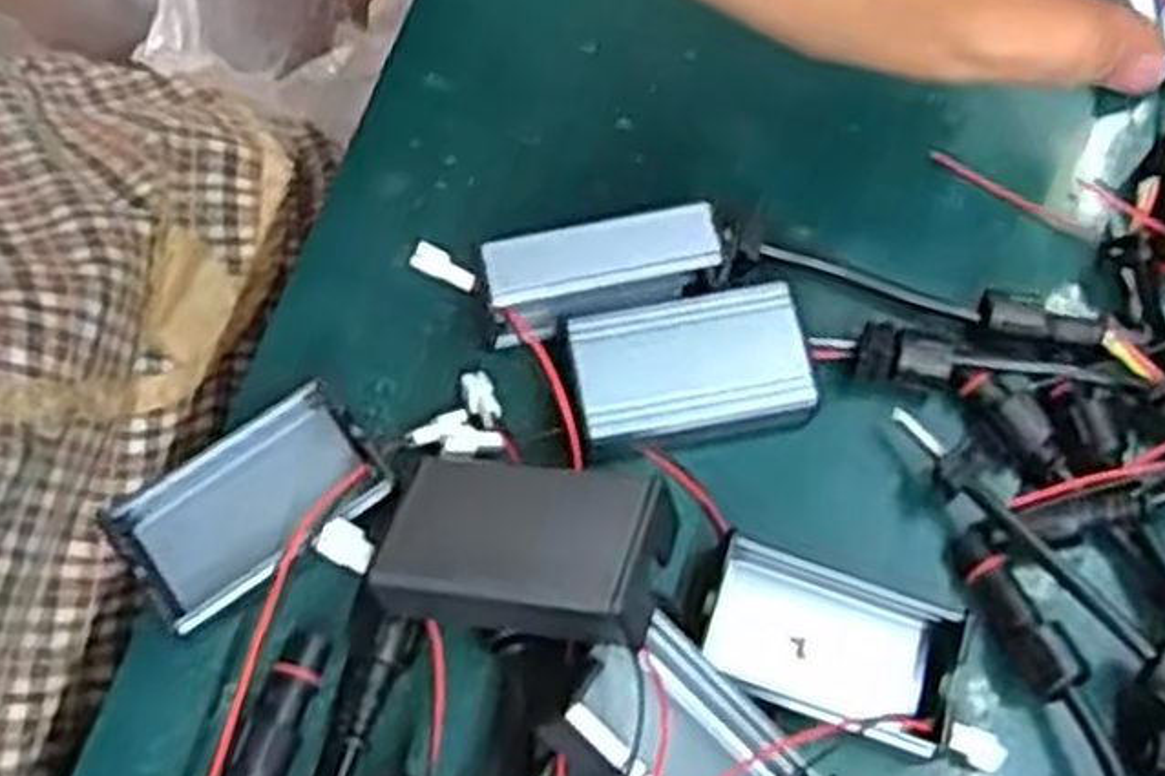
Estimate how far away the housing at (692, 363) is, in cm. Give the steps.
Edge pixels: (574, 394), (810, 350)
True span: about 5.1 cm
Span in pixels = sqrt((810 - 574)^2 + (394 - 350)^2) = 240 px
Focal length: about 1330 px
Depth = focal length * true span / span in pixels = 1330 * 5.1 / 240 = 28.3 cm
